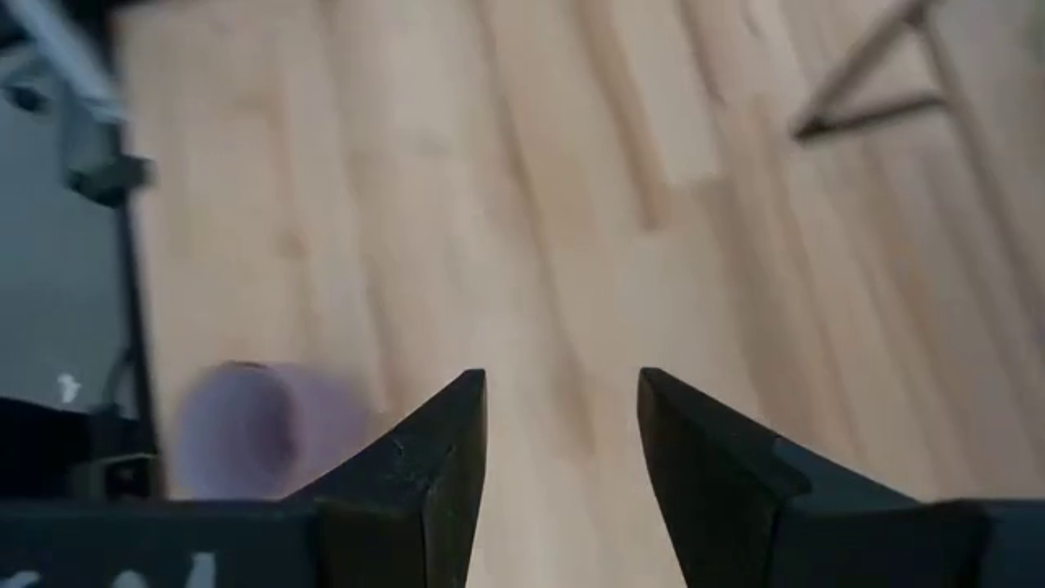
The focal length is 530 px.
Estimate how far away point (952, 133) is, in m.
0.34
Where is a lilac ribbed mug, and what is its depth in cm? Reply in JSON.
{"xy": [270, 425], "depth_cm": 36.9}
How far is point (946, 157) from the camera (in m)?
0.34
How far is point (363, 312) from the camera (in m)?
0.40
